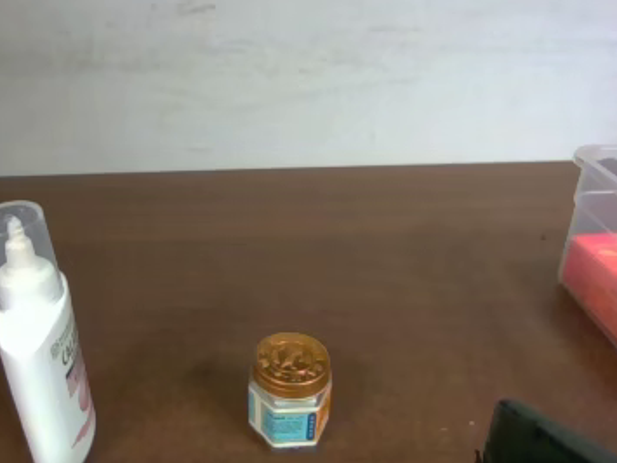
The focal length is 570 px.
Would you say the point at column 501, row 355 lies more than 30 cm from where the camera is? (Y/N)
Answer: Y
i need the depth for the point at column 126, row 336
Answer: About 37.1 cm
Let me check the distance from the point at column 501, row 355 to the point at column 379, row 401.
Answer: About 9.3 cm
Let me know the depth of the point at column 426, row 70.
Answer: About 59.7 cm
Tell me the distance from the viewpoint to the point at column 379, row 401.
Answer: About 33.9 cm
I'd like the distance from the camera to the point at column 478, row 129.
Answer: About 63.9 cm
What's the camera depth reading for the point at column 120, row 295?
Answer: About 41.2 cm
